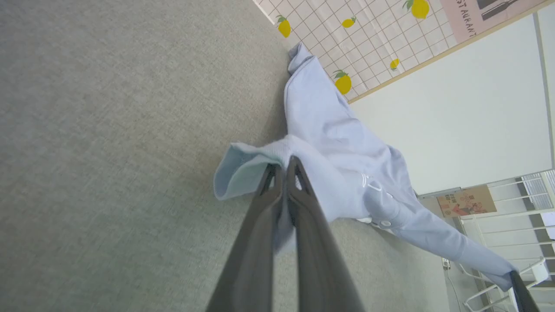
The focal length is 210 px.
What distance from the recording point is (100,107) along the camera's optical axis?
135 millimetres

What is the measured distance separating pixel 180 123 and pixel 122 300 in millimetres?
120

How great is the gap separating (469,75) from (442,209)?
7.112ft

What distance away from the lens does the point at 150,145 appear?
0.484 ft

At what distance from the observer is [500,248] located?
241.2 cm

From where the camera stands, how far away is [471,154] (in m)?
1.154

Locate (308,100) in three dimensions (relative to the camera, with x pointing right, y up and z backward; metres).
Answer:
(0.046, 0.069, -0.303)

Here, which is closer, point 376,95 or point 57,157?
point 57,157

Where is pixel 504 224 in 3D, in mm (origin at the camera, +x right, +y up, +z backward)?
(2784, -931, -2411)

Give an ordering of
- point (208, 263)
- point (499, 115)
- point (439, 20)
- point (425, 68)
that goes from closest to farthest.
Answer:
point (208, 263)
point (439, 20)
point (425, 68)
point (499, 115)

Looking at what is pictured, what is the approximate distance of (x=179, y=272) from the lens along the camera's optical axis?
0.138 meters

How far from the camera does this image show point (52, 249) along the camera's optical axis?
0.336 feet

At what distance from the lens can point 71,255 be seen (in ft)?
0.350

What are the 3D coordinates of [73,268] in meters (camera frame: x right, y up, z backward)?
(-0.108, -0.064, -0.106)

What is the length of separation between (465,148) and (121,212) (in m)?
1.519

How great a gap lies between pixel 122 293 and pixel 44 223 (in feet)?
0.185

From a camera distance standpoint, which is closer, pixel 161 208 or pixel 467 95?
pixel 161 208

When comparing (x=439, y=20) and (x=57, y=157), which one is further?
(x=439, y=20)

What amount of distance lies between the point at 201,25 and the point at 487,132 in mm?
1395

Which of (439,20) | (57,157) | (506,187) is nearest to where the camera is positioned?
(57,157)

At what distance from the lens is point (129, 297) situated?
0.388ft

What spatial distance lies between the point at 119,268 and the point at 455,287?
2748 mm

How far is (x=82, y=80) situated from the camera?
0.435 feet
